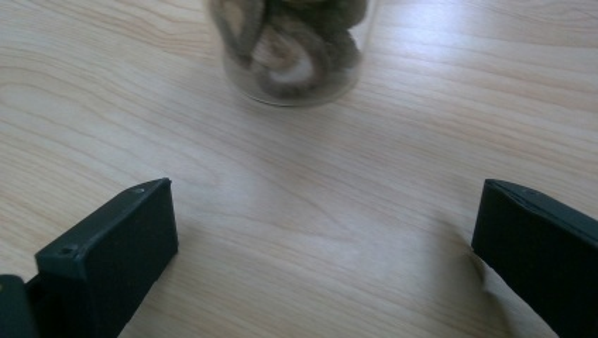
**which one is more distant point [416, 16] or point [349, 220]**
point [416, 16]

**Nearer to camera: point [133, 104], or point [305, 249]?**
point [305, 249]

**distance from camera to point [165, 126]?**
11.6 centimetres

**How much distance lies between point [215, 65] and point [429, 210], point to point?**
10.3 centimetres

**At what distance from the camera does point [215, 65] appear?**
13.1 centimetres

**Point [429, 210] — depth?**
10.2 centimetres

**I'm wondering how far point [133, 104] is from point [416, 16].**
13.6 centimetres

